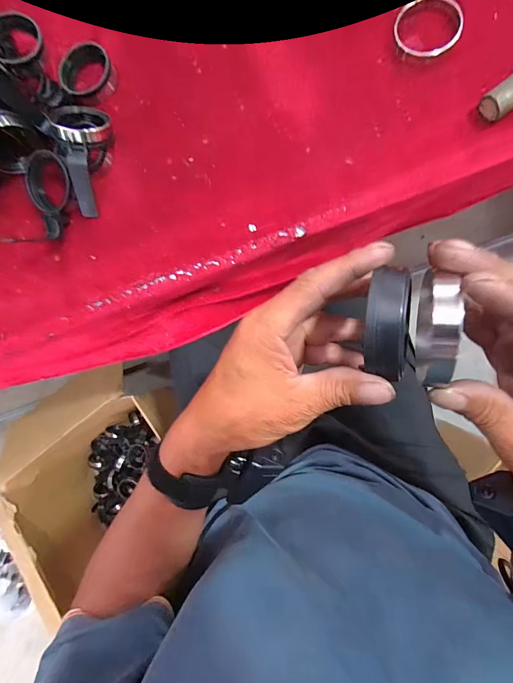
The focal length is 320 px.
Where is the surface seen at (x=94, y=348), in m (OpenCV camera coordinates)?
(-0.238, 0.010, 0.466)

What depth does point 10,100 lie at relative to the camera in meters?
0.39

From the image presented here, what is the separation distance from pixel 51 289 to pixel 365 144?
1.407 ft

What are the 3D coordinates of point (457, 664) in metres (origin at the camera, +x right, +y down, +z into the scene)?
(0.112, 0.181, 0.177)

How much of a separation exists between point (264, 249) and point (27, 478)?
96.5 cm

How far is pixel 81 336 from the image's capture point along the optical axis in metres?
0.43

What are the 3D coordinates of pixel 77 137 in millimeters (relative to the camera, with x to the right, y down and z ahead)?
(-218, -249, 386)

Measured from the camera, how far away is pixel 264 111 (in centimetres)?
39.2

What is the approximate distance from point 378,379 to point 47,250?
453 millimetres

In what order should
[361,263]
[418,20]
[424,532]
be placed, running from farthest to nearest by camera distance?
[418,20]
[424,532]
[361,263]

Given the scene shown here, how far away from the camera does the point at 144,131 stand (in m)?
0.42

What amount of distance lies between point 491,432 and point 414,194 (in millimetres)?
287

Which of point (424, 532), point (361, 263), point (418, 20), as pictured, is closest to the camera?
point (361, 263)

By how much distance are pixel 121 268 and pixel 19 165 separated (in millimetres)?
198

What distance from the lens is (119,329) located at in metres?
0.43

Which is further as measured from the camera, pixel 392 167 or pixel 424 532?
pixel 392 167

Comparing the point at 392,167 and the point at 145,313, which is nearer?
the point at 392,167

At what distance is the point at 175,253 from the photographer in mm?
397

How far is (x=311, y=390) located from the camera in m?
0.19

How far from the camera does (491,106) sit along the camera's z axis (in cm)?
33.6

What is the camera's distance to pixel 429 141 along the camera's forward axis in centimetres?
36.0

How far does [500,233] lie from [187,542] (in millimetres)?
1250

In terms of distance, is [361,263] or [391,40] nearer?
[361,263]
